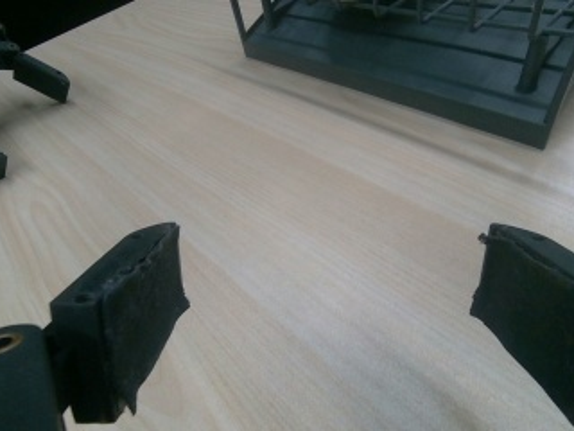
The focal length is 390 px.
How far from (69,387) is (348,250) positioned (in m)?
0.12

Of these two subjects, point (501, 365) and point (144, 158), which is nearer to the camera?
point (501, 365)

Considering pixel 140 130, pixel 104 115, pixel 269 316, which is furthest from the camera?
pixel 104 115

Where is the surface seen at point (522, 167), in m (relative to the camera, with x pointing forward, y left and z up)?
(0.180, -0.111, 0.022)

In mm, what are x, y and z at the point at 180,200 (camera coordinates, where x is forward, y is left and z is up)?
(211, 57, 8)

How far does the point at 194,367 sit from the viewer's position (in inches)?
5.73

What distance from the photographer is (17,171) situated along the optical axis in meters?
0.27

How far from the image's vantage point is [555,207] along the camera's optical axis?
16.2cm

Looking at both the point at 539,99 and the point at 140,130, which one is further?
the point at 140,130

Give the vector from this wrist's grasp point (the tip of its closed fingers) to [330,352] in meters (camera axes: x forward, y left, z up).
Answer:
(0.027, -0.005, -0.043)

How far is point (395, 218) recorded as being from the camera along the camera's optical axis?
174 millimetres

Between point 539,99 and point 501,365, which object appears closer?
point 501,365

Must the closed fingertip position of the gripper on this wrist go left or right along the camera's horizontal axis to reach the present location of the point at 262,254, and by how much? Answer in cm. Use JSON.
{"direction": "left", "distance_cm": 2.1}

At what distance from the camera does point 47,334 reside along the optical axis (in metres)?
0.06

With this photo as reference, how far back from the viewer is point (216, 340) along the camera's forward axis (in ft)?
0.50

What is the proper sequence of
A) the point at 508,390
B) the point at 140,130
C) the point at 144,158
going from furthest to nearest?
the point at 140,130 → the point at 144,158 → the point at 508,390

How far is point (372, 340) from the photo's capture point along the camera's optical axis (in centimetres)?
13.9

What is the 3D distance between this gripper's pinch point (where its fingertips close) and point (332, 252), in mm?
58

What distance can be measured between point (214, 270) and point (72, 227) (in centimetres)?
9.6

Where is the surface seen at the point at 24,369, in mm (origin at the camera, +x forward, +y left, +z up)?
(54, 36, -21)

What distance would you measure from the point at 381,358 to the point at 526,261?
71 millimetres

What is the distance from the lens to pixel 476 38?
0.705ft

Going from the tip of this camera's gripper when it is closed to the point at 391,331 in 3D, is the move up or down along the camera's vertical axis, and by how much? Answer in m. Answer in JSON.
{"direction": "down", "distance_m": 0.035}

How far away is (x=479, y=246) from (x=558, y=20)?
12.1cm

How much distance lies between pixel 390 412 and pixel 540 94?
0.532 feet

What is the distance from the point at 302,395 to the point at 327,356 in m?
0.02

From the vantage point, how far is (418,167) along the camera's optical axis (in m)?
0.19
